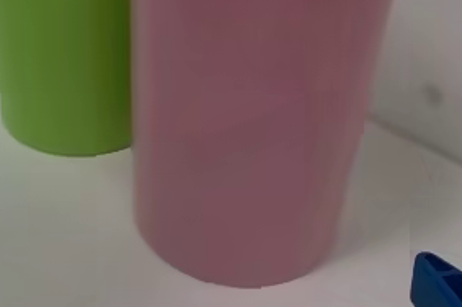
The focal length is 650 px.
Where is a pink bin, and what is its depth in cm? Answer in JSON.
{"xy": [266, 93], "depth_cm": 34.1}
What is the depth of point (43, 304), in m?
0.406
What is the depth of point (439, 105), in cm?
54.3
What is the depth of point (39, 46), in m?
0.482
